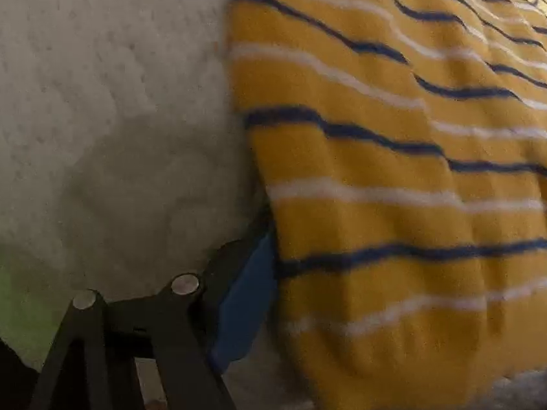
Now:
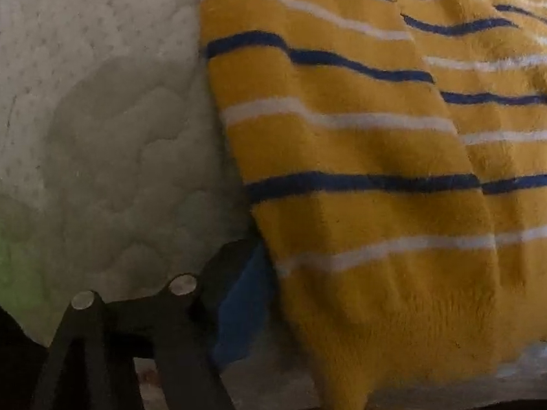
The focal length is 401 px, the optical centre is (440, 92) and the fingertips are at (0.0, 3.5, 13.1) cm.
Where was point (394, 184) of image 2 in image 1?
[407, 251]
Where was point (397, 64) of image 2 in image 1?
[412, 135]
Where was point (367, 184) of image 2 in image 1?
[385, 254]
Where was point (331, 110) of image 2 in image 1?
[359, 186]
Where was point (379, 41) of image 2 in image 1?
[397, 110]
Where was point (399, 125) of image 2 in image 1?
[416, 201]
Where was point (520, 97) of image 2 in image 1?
[511, 165]
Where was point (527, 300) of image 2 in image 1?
[503, 347]
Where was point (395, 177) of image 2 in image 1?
[409, 246]
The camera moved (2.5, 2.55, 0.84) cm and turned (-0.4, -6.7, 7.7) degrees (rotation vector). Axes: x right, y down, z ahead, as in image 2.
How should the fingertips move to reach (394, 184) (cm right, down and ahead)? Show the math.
Match in image 1: (407, 251)
Lens distortion: small
With the camera's turn undone = (407, 251) rotated by (0.4, 6.7, -7.7) degrees = (475, 248)
Disparity in x = 475 − 394 = 81 px
Pixels from centre = 475 − 440 = 35 px
Depth = (focal length × move right − pixels from centre × move ahead) / disparity = (401 × 2.5 − 35 × 0.84) / 81 = (1002.5 − 29.4) / 81 = 973.1 / 81 = 12.0 cm
Right of the camera = (x − centre x) × depth / focal length = (394 − 440) × 12.0 / 401 = -1.4 cm
Down from the camera = (y − centre y) × depth / focal length = (184 − 92) × 12.0 / 401 = 2.8 cm
Offset = (right, down, depth) − fingertips = (-1.4, 2.8, 12.0) − (0.0, 3.5, 13.1) = (-1.4, -0.7, -1.1) cm
Between the fingers? yes
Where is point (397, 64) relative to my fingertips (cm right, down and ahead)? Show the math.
Match in image 1: (412, 135)
Lens distortion: small
With the camera's turn undone = (412, 135) rotated by (0.4, 6.7, -7.7) degrees = (465, 132)
Disparity in x = 465 − 397 = 68 px
Pixels from centre = 465 − 440 = 25 px
Depth = (focal length × move right − pixels from centre × move ahead) / disparity = (401 × 2.5 − 25 × 0.84) / 68 = (1002.5 − 21) / 68 = 981.5 / 68 = 14.4 cm
Right of the camera = (x − centre x) × depth / focal length = (397 − 440) × 14.4 / 401 = -1.5 cm
Down from the camera = (y − centre y) × depth / focal length = (64 − 92) × 14.4 / 401 = -1.0 cm
Offset = (right, down, depth) − fingertips = (-1.5, -1.0, 14.4) − (0.0, 3.5, 13.1) = (-1.5, -4.5, 1.3) cm
Between the fingers? no
